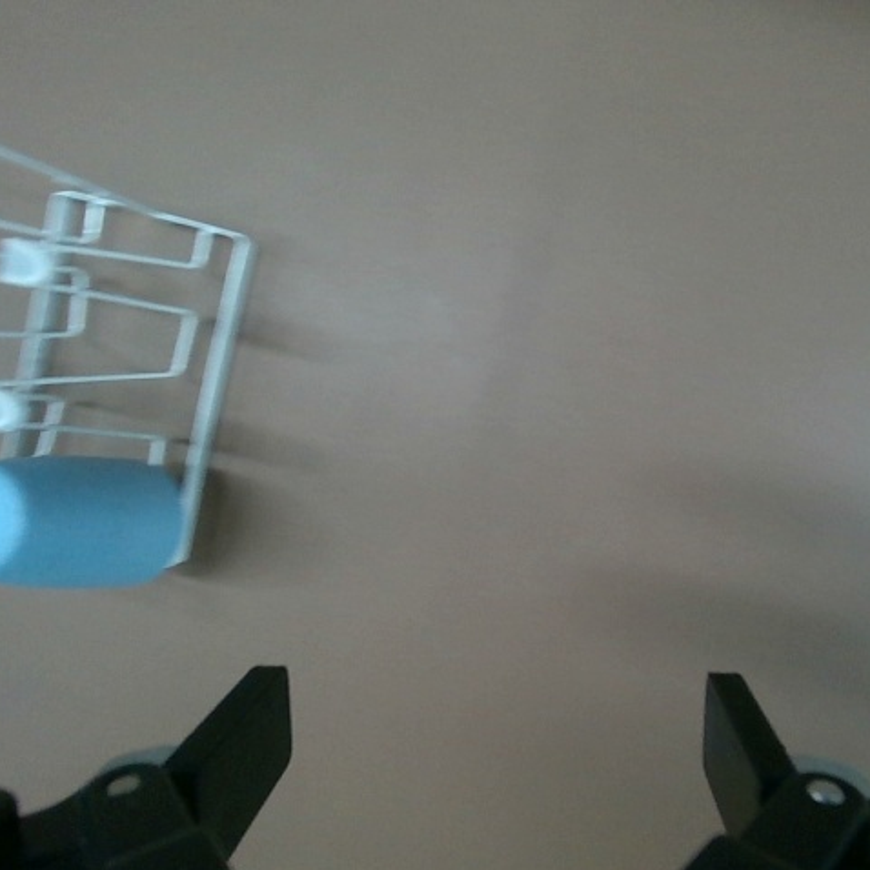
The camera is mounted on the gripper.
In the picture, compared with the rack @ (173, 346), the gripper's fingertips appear lower.
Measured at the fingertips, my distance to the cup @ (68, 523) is 288 mm.
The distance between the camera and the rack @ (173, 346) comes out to 471 mm.
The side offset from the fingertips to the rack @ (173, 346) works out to 238 mm to the left.
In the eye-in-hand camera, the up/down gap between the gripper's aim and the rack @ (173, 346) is 101 mm up.
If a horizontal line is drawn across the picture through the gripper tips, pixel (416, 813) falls below it.
